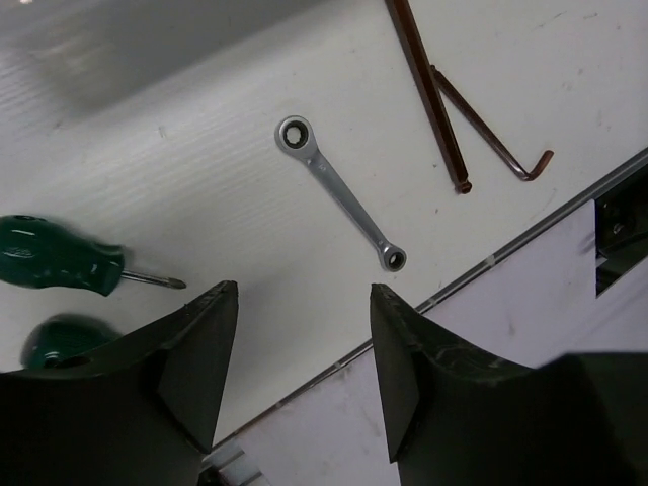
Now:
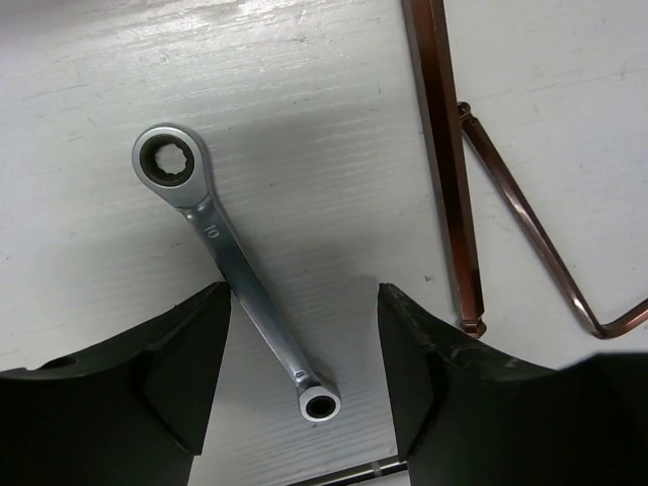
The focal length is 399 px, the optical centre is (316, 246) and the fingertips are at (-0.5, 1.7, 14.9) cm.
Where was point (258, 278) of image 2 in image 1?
[349, 189]
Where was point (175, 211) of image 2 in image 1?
[300, 161]
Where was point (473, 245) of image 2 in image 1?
[455, 141]
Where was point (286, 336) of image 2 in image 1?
[369, 220]
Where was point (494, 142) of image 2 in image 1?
[449, 81]
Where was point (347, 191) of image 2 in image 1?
[384, 124]
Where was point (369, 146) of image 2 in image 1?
[390, 97]
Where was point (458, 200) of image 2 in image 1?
[442, 116]
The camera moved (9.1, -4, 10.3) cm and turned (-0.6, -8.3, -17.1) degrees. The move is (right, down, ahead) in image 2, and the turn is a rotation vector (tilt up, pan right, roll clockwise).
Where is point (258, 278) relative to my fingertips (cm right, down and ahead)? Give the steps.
In image 1: (349, 189)
Lens distortion: small
Corrected for the turn = (349, 189) rotated by (0.6, 8.3, 17.1) degrees = (424, 205)
Disparity in x = 424 - 258 = 166 px
Pixels from centre = 424 - 316 = 108 px
Depth = (focal length * move right - pixels from centre * move ahead) / disparity = (399 * 9.1 - 108 * 10.3) / 166 = (3630.9 - 1112.4) / 166 = 2518.5 / 166 = 15.2 cm
Right of the camera = (x - centre x) * depth / focal length = (258 - 316) * 15.2 / 399 = -2.2 cm
Down from the camera = (y - centre y) * depth / focal length = (278 - 246) * 15.2 / 399 = 1.2 cm
Offset = (right, down, depth) - fingertips = (-2.2, 1.2, 15.2) - (-0.5, 1.7, 14.9) = (-1.7, -0.5, 0.3) cm
Between the fingers? maybe
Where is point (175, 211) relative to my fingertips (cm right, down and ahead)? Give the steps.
In image 1: (300, 161)
Lens distortion: small
Corrected for the turn = (300, 161) rotated by (0.6, 8.3, 17.1) degrees = (384, 164)
Disparity in x = 384 - 175 = 209 px
Pixels from centre = 384 - 316 = 68 px
Depth = (focal length * move right - pixels from centre * move ahead) / disparity = (399 * 9.1 - 68 * 10.3) / 209 = (3630.9 - 700.4) / 209 = 2930.5 / 209 = 14.0 cm
Right of the camera = (x - centre x) * depth / focal length = (175 - 316) * 14.0 / 399 = -4.9 cm
Down from the camera = (y - centre y) * depth / focal length = (211 - 246) * 14.0 / 399 = -1.2 cm
Offset = (right, down, depth) - fingertips = (-4.9, -1.2, 14.0) - (-0.5, 1.7, 14.9) = (-4.4, -2.9, -0.9) cm
Between the fingers? no
